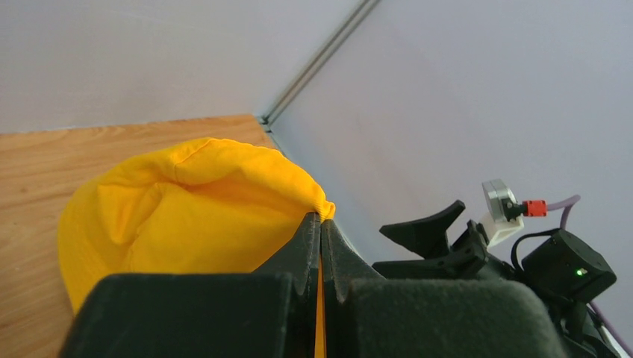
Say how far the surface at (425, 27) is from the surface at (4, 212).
I'd say 32.1 in.
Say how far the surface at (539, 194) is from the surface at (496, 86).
I'd say 10.0 in.
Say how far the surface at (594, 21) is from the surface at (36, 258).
I'd say 38.0 in.
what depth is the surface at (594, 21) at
Around 23.0 in.
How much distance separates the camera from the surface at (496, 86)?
About 27.0 in from the camera.
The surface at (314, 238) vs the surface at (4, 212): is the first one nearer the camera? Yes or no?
yes
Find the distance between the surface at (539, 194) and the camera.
Around 27.3 in.
